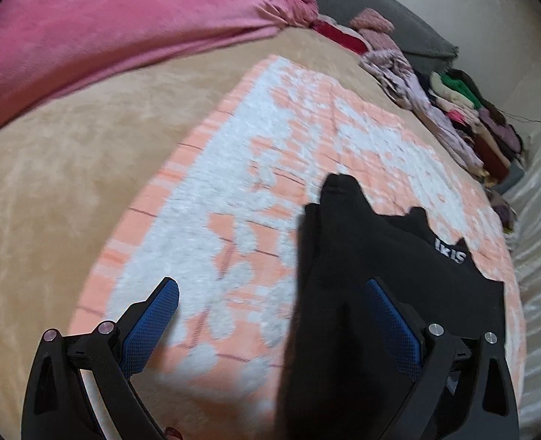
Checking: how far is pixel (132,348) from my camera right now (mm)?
Approximately 61 millimetres
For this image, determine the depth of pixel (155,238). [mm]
Approximately 139 millimetres
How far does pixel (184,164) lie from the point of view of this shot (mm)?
Approximately 177 millimetres
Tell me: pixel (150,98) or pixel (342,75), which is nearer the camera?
Pixel (150,98)
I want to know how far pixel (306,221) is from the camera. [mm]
Approximately 168 millimetres
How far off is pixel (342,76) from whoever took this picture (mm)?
Approximately 540 millimetres
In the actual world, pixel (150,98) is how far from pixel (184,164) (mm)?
Approximately 127 millimetres
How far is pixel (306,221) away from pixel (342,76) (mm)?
Approximately 581 millimetres
